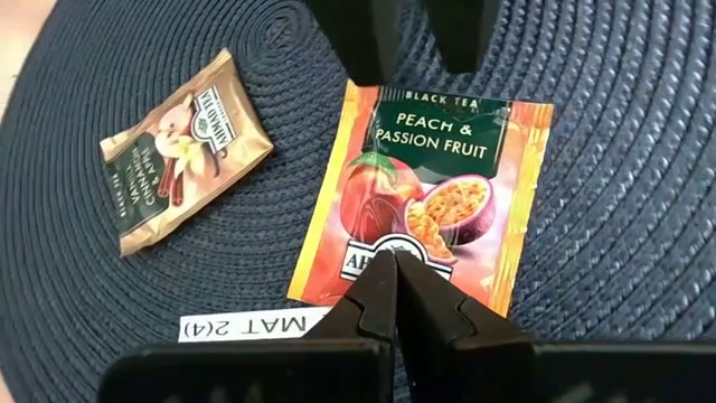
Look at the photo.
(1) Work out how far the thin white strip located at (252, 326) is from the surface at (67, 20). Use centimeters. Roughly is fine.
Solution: 20 centimeters.
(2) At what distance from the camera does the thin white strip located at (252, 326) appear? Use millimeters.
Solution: 116 millimeters.
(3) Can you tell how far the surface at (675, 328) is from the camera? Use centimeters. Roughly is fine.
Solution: 8 centimeters.
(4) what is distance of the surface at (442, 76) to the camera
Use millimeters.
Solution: 122 millimeters.
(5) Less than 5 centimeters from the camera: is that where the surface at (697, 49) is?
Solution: No.
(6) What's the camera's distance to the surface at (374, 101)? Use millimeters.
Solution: 127 millimeters.
